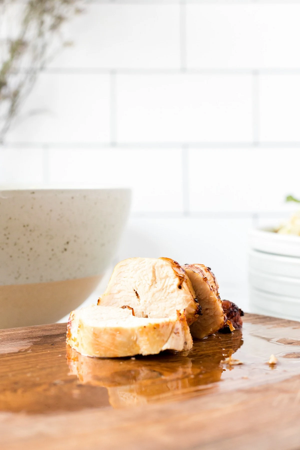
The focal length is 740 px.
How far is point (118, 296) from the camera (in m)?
0.441
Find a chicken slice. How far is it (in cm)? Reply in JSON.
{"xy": [125, 333], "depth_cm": 38.5}
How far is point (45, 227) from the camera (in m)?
0.464
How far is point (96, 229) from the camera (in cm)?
49.1
